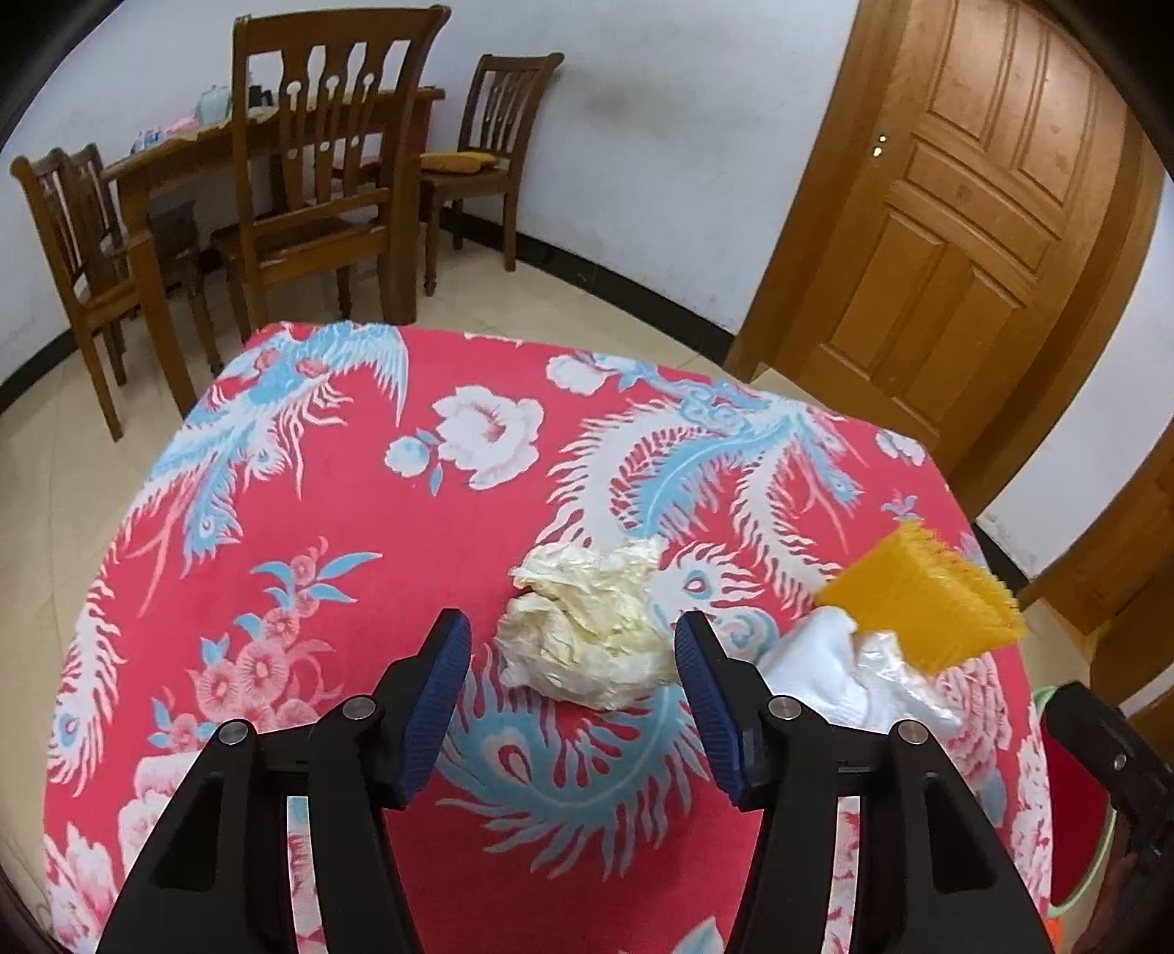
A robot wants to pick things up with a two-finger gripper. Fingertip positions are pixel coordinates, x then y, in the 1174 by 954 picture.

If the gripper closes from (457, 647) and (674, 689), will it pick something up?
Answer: Yes

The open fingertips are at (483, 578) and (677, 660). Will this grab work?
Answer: Yes

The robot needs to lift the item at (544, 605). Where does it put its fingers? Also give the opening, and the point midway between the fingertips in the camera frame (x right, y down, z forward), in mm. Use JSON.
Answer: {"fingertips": [[486, 585], [673, 671]], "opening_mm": 73, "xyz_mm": [1, 45, 155]}

